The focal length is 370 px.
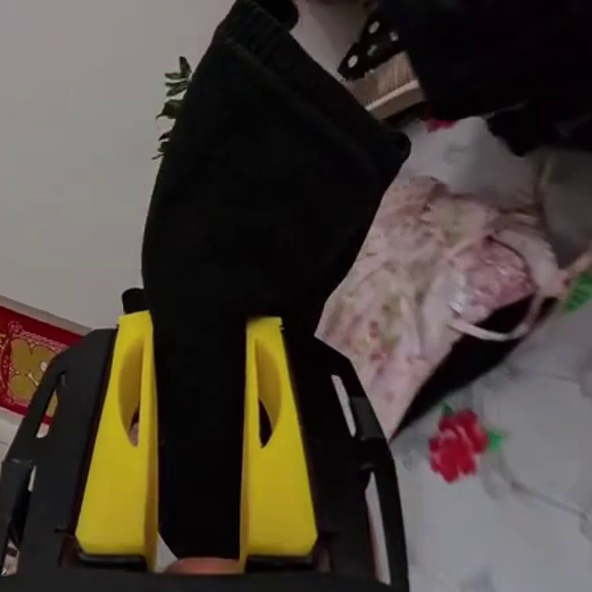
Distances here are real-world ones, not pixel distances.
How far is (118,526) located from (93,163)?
3.529ft

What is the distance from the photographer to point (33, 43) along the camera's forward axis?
27.45 inches

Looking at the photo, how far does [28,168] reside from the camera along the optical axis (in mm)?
840

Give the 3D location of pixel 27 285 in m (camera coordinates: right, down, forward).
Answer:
(-0.869, -0.049, 0.990)

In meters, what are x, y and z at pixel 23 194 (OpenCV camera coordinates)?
(-0.781, -0.326, 0.866)

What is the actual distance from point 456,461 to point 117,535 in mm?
402

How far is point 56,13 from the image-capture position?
683 mm

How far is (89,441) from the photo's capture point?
6.5cm

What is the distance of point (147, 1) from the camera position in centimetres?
74.7

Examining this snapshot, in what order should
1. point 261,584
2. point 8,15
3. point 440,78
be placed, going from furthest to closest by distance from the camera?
point 8,15 → point 440,78 → point 261,584

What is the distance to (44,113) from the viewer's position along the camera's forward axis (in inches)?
31.17

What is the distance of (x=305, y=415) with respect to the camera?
83mm

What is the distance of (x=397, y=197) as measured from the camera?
18.34 inches

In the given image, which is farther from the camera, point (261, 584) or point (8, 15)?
point (8, 15)

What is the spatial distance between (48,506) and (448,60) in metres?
0.374

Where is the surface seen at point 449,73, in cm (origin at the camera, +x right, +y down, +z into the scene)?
(14.6, -18.9, 29.0)

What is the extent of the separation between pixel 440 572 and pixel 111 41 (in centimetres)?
121.7

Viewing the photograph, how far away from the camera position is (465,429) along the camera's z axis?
0.378m

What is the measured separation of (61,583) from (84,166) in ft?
3.597

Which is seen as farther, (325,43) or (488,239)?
(325,43)

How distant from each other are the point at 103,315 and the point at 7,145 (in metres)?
0.632

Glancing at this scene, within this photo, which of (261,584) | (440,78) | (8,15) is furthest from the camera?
(8,15)

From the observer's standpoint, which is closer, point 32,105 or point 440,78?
point 440,78
